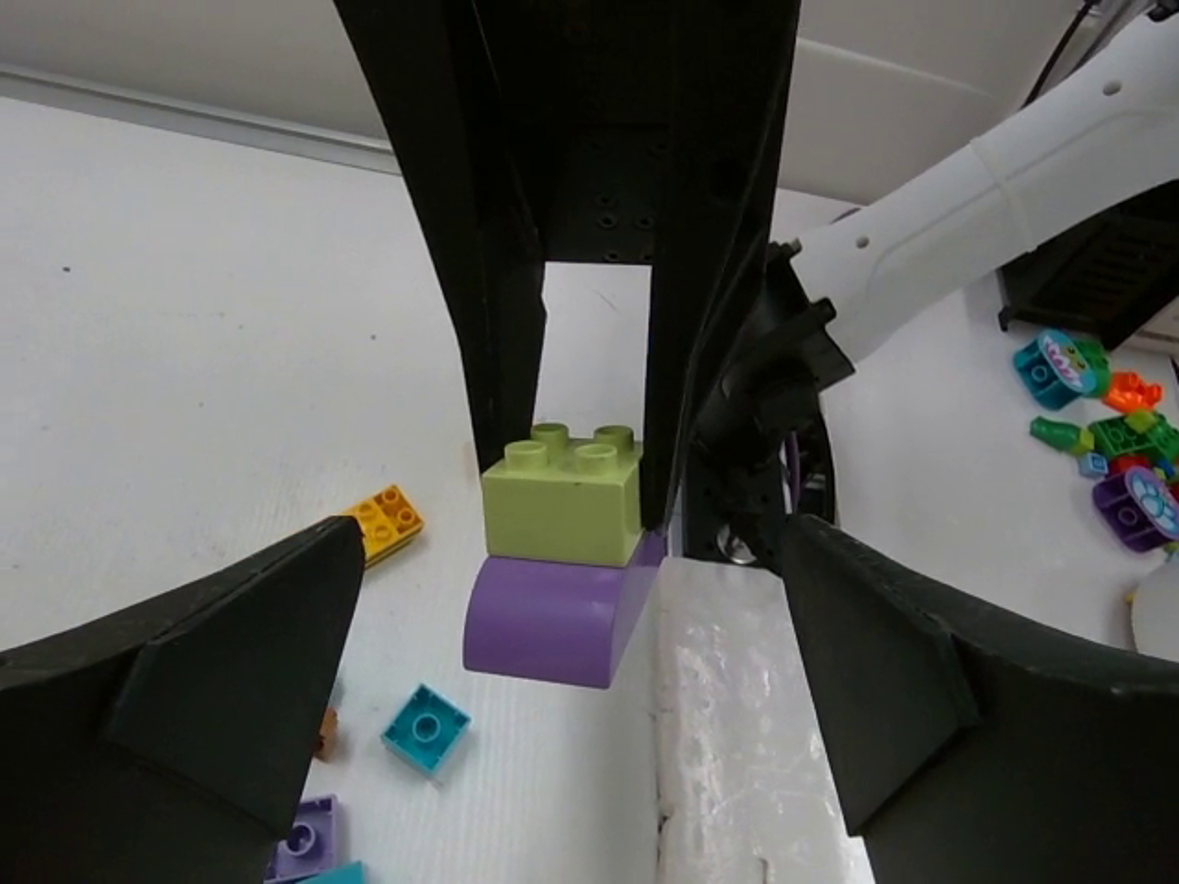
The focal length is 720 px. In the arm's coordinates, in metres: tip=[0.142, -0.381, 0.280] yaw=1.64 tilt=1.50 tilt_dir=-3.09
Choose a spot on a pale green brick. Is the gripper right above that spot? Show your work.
Pale green brick: pixel (559, 496)
Going straight down, the gripper lands at: (563, 541)
Error right in the picture ~ -0.003 m
Error up in the picture ~ 0.007 m
Picture right, in the arm's axes = (cos(yaw), sin(yaw)) = (cos(1.64), sin(1.64)) = (-0.069, 0.998)
Picture up, in the arm's axes = (-sin(yaw), cos(yaw)) = (-0.998, -0.069)
Move = error right * picture right + error up * picture up = -0.003 * (-0.069, 0.998) + 0.007 * (-0.998, -0.069) = (-0.007, -0.003) m
Target = tip + move = (0.142, -0.381) + (-0.007, -0.003) = (0.135, -0.384) m
Distance to move = sqrt((-0.007)**2 + (-0.003)**2) = 0.008 m
Lined up (within 0.02 m)? 0.008 < 0.02, so yes
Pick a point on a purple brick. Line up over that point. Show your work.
Purple brick: pixel (304, 855)
Going straight down, the gripper lands at: (563, 541)
Error right in the picture ~ -0.080 m
Error up in the picture ~ -0.038 m
Picture right, in the arm's axes = (cos(yaw), sin(yaw)) = (cos(1.64), sin(1.64)) = (-0.069, 0.998)
Picture up, in the arm's axes = (-sin(yaw), cos(yaw)) = (-0.998, -0.069)
Move = error right * picture right + error up * picture up = -0.080 * (-0.069, 0.998) + (-0.038) * (-0.998, -0.069) = (0.043, -0.077) m
Target = tip + move = (0.142, -0.381) + (0.043, -0.077) = (0.185, -0.458) m
Distance to move = sqrt(0.043**2 + (-0.077)**2) = 0.088 m
Lined up before the move (within 0.02 m)? 0.088 >= 0.02, so no
